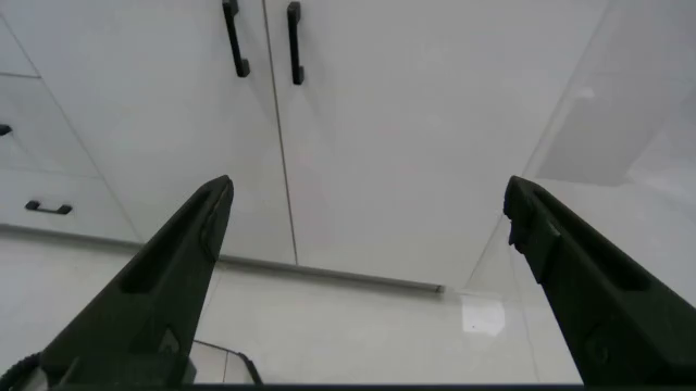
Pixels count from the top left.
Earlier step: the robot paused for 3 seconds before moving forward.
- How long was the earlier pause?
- The robot paused for 3 seconds.
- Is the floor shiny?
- Yes, the floor is glossy and reflects light.
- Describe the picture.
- Two dark gripper fingers are in front of white cabinets with black handles, above a pale, glossy floor.
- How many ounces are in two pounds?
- There are 32 ounces in two pounds.
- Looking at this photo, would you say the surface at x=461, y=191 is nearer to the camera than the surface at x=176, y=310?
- No.
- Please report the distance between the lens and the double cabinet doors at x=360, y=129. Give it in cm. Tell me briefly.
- Maybe 53.6 centimeters.
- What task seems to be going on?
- Possibly approaching a cupboard to open it.
